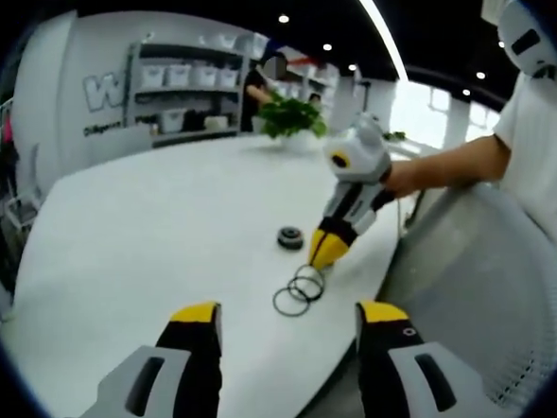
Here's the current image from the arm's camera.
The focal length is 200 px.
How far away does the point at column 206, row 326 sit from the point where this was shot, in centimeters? 8.0 centimeters
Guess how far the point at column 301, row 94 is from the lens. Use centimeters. 337.1 centimeters
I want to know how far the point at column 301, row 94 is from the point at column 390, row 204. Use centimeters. 358.9 centimeters
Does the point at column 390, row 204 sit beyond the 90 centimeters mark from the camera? no
